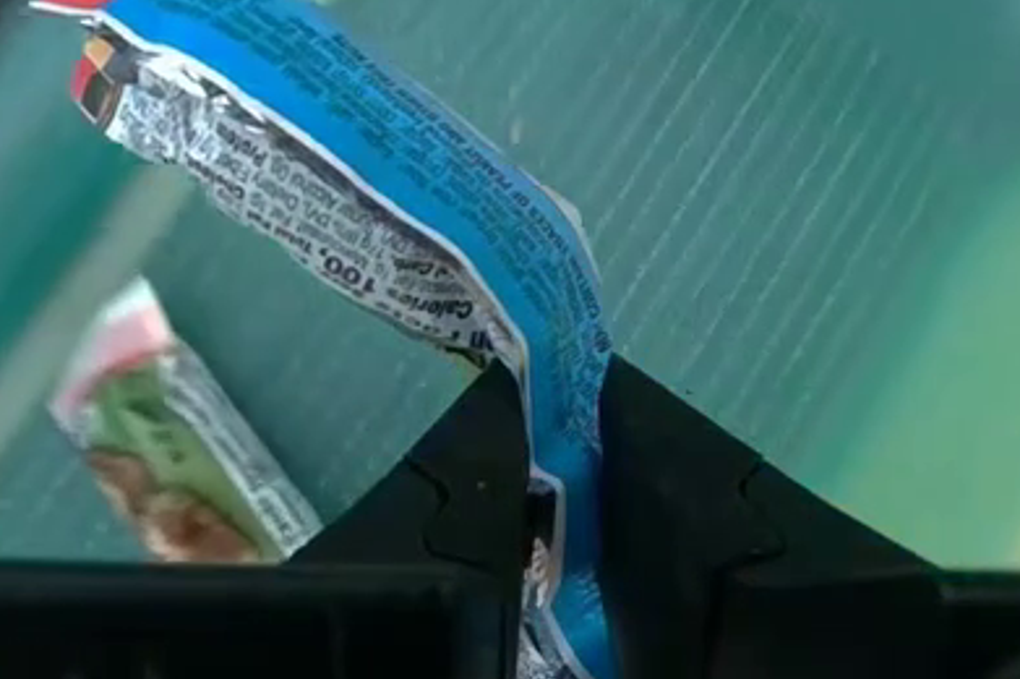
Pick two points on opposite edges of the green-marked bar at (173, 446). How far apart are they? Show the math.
Actual size ≈ 3.2 cm
Endpoints: (108, 495), (230, 405)
Size in pixels = sqrt((230 - 108)^2 + (495 - 405)^2) = 152 px
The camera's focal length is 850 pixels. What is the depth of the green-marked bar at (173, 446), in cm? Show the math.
Distance = focal length * actual size / size in pixels = 850 * 3.2 / 152 = 17.9 cm
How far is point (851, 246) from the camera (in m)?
0.215
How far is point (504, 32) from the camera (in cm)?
21.8
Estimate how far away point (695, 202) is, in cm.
21.5
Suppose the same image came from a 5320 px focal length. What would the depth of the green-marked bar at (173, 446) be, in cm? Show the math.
Distance = focal length * actual size / size in pixels = 5320 * 3.2 / 152 = 112.0 cm
